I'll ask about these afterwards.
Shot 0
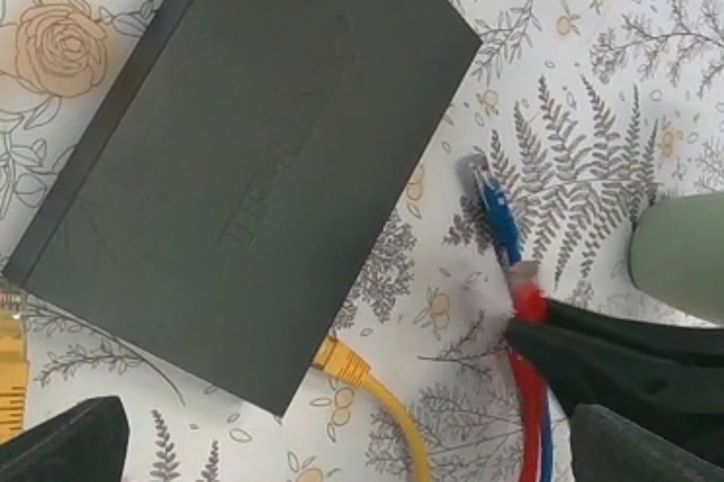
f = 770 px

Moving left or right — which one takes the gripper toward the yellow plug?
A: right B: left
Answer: B: left
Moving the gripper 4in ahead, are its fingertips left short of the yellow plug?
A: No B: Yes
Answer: A: No
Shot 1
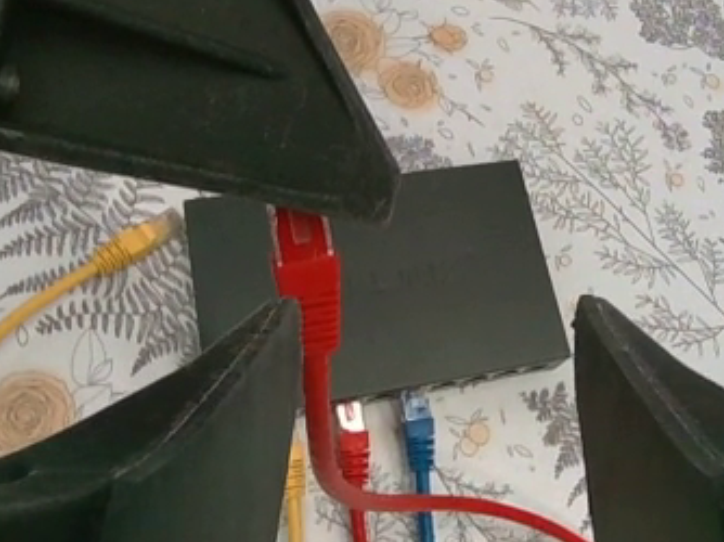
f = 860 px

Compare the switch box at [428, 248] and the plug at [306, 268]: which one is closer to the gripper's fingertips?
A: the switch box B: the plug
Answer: B: the plug
